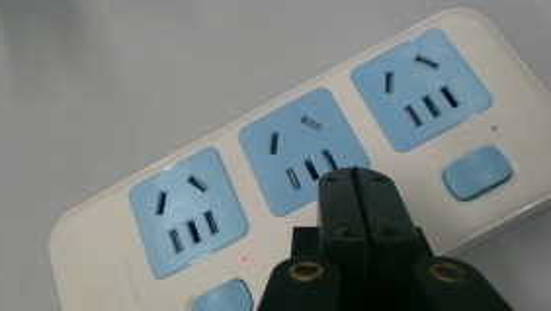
> Which is further into the scene, pixel x=61, y=102 or pixel x=526, y=280?
Pixel x=61, y=102.
> Less than 0.08 m from the camera: is that where pixel x=442, y=126 is? Return a boolean.
False
> Pixel x=106, y=218 — depth?
0.147 m.
> How far are pixel x=419, y=42 and pixel x=61, y=102 from each other?
0.168 m.
> From the camera's point of view, is pixel x=151, y=263 more than 0.2 m away? Return a boolean.
False
> Any idea how far pixel x=151, y=263 is from pixel x=442, y=126?
0.100 m.
